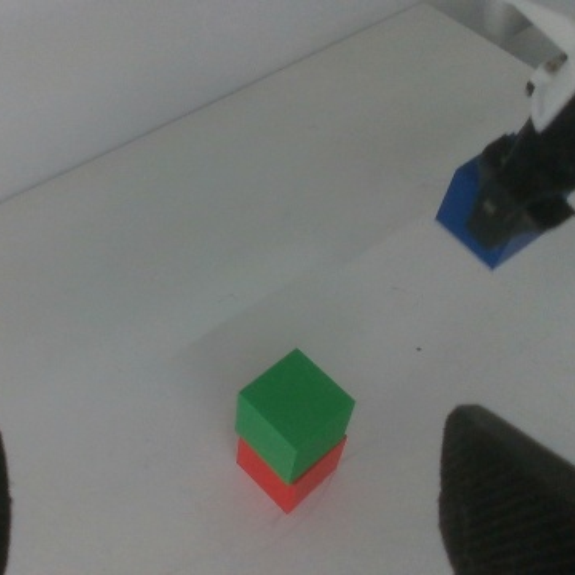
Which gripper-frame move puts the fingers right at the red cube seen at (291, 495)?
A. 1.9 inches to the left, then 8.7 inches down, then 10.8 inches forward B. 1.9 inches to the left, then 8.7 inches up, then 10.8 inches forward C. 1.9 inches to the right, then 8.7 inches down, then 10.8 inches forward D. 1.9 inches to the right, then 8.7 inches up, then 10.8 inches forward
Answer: C.
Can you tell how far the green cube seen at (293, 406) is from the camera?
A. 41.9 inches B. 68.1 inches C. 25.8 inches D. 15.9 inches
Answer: D.
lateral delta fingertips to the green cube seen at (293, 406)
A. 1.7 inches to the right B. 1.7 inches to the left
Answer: A.
